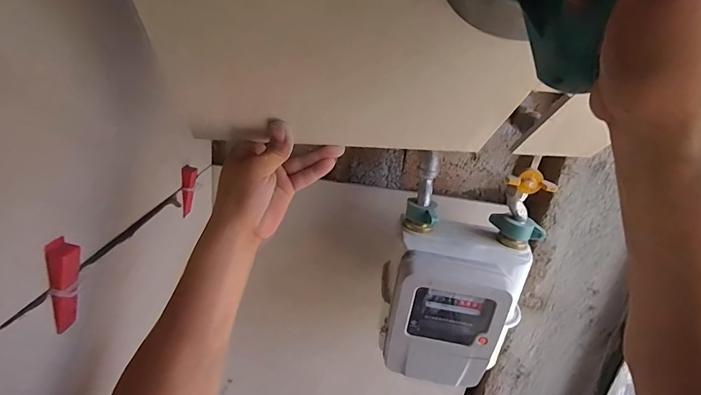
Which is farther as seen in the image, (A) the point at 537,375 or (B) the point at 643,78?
(A) the point at 537,375

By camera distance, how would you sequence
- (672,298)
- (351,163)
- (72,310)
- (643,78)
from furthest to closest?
(351,163)
(72,310)
(672,298)
(643,78)

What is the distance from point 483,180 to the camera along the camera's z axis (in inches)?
26.12

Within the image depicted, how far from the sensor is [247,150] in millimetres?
403

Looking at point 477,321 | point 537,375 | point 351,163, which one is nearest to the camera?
point 477,321

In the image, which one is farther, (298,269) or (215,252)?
(298,269)

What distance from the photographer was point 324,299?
813 mm

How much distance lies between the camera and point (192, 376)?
370mm

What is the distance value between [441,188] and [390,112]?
0.901 ft

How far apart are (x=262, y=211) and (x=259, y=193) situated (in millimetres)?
20

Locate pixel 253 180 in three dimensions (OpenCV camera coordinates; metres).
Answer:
(-0.090, -0.016, 0.373)

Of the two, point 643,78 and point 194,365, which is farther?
point 194,365

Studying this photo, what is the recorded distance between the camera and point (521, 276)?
53.5cm

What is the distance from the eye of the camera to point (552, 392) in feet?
2.520

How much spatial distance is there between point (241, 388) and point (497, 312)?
577 mm

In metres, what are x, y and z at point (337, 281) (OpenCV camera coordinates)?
(-0.026, 0.168, 0.806)

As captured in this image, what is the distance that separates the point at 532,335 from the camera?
72.3 cm

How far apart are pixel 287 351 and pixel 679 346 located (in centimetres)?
72.2

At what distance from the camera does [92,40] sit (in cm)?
33.8

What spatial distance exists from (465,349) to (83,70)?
1.674 feet

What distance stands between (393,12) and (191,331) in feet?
1.176

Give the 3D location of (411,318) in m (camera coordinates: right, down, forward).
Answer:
(0.077, 0.152, 0.504)

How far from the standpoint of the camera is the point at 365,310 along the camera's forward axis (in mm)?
815
